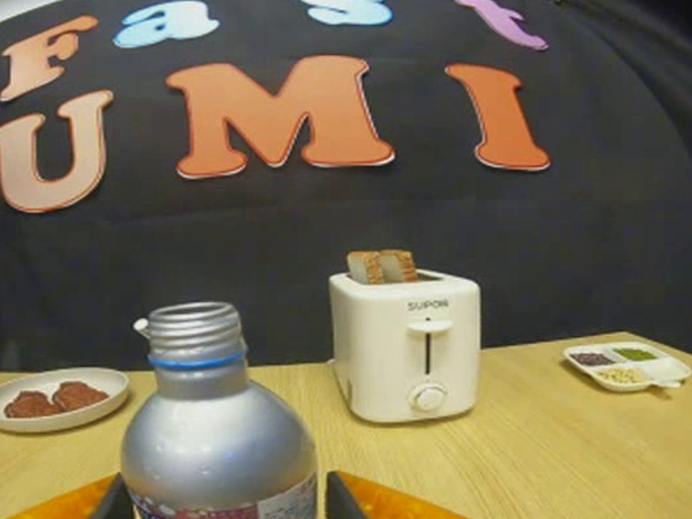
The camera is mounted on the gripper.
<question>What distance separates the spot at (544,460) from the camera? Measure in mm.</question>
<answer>317 mm</answer>
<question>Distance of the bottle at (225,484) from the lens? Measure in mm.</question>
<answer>108 mm</answer>
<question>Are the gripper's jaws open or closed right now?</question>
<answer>Open, around the bottle.</answer>
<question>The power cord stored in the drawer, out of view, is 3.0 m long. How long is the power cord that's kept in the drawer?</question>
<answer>The power cord in the drawer is 3.0 m long.</answer>
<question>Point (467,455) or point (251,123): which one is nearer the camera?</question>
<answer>Point (467,455)</answer>
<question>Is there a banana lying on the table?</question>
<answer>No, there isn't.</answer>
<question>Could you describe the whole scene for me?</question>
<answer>A silver bottle without a cap stands between the gripper's orange fingers, in front of a light wooden table. On the table are a white toaster with bread sticking out, a plate with two brown pieces of food and a divided dish with small portions of ingredients. Behind it all is a black backdrop decorated with big colourful cut-out letters.</answer>
